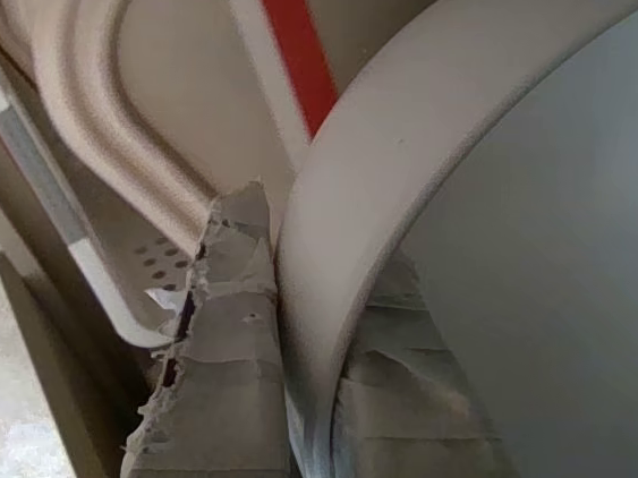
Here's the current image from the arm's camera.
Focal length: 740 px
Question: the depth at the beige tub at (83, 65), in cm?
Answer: 22.9

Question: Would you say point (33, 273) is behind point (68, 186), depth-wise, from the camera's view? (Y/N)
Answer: Y.

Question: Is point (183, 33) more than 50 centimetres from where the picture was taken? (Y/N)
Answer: N.

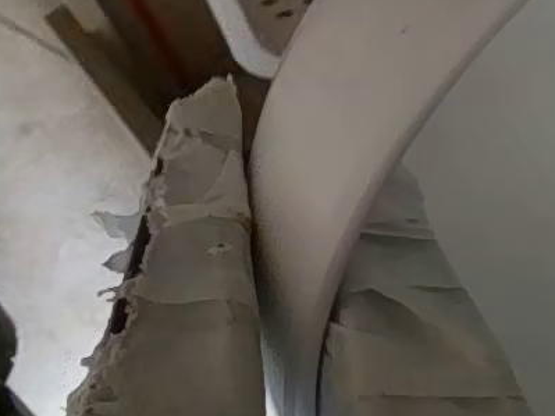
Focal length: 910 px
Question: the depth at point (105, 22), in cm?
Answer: 55.3

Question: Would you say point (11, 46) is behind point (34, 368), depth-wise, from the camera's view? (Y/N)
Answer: N.

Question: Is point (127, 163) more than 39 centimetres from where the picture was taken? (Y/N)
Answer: Y.

